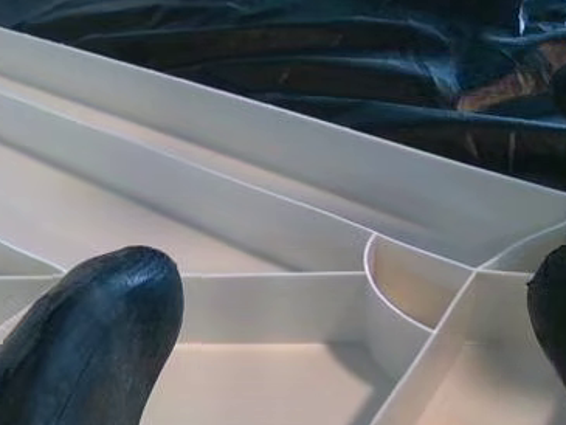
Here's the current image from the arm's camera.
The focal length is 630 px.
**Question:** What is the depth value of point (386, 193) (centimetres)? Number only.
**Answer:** 22.9

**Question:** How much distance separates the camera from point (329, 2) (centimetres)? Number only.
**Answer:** 40.0

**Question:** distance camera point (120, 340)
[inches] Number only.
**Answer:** 3.1

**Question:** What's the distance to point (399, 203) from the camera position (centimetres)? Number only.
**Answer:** 22.8

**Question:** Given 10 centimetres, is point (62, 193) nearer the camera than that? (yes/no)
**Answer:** no

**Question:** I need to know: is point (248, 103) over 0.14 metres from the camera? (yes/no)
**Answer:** yes

